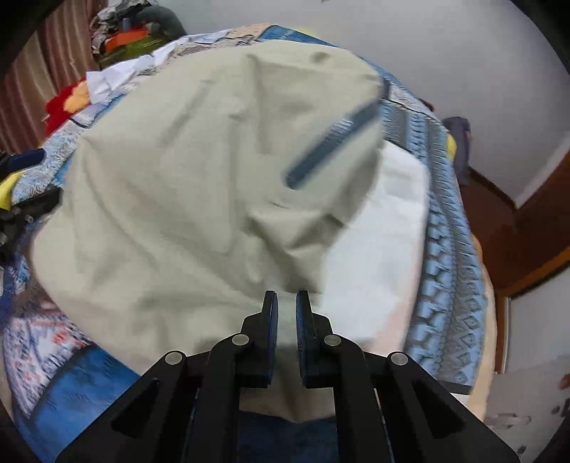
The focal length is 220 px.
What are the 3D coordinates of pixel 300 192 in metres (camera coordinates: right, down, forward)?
(0.008, -0.028, 0.128)

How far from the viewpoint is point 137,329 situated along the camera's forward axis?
91 millimetres

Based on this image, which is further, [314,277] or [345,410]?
[314,277]

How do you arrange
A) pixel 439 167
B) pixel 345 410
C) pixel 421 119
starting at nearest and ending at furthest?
pixel 345 410
pixel 439 167
pixel 421 119

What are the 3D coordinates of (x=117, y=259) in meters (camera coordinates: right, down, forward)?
(-0.102, 0.012, 0.102)

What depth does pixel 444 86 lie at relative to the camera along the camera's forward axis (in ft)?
2.692

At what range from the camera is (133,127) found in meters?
0.122

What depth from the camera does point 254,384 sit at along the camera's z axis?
0.061 metres

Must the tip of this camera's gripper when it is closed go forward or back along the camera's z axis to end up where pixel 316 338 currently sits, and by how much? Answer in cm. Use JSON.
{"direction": "back", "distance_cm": 4.9}

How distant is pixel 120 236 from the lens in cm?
10.7

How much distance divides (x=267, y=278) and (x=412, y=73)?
148.0 cm

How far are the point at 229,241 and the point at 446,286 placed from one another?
15.3 centimetres

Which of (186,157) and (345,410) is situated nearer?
(345,410)

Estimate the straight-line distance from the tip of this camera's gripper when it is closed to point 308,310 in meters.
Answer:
0.032

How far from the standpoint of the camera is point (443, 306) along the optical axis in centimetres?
12.0

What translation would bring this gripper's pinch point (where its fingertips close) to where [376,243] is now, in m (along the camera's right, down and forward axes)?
(0.059, -0.034, 0.011)

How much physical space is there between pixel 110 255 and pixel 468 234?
31.8cm

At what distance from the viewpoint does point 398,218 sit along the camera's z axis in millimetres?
153

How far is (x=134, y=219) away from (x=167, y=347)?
0.258 ft

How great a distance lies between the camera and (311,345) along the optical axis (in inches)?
3.02

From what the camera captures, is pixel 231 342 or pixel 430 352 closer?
pixel 231 342

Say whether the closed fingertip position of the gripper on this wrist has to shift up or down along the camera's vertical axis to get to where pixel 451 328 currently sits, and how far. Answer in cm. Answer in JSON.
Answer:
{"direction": "down", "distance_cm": 2.6}

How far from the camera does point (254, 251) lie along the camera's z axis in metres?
0.122

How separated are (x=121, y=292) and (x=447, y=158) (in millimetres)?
414

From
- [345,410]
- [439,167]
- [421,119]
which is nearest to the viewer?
[345,410]

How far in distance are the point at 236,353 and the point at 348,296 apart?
76mm

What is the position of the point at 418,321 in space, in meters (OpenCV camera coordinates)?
(0.084, 0.053, 0.115)
